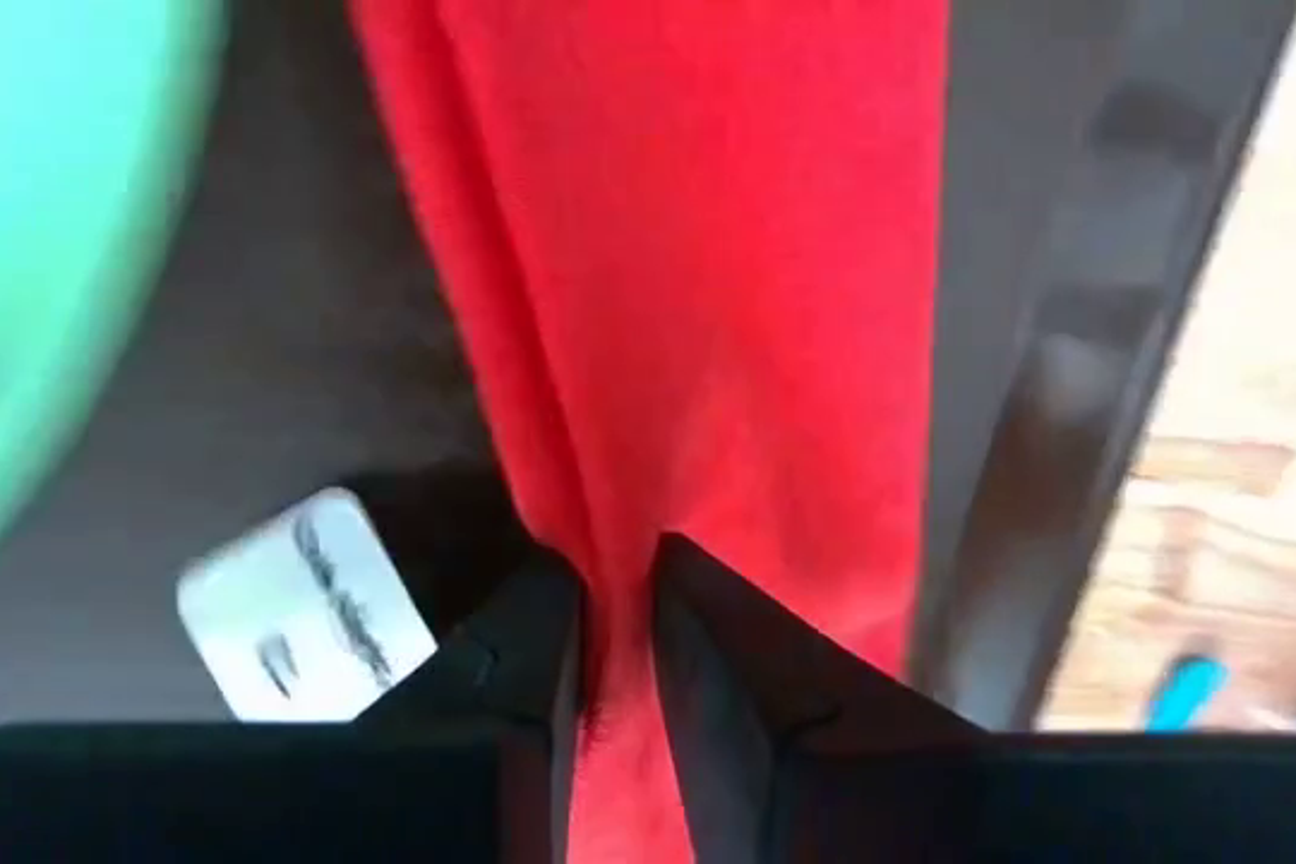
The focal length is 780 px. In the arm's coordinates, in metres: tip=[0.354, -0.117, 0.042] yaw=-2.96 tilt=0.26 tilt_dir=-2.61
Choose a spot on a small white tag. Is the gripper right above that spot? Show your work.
Small white tag: at (306, 606)
Going straight down, the gripper lands at: (586, 520)
Error right in the picture ≈ -0.047 m
Error up in the picture ≈ -0.019 m
Picture right, in the arm's axes = (cos(yaw), sin(yaw)) = (cos(-2.96), sin(-2.96)) = (-0.984, -0.181)
Picture up, in the arm's axes = (-sin(yaw), cos(yaw)) = (0.181, -0.984)
Move = error right × picture right + error up × picture up = -0.047 × (-0.984, -0.181) + (-0.019) × (0.181, -0.984) = (0.043, 0.027) m
Goal = tip + move = (0.354, -0.117) + (0.043, 0.027) = (0.397, -0.090) m
Distance to move = √(0.043² + 0.027²) = 0.051 m
Lined up (within 0.02 m)? 0.051 ≥ 0.02, so no
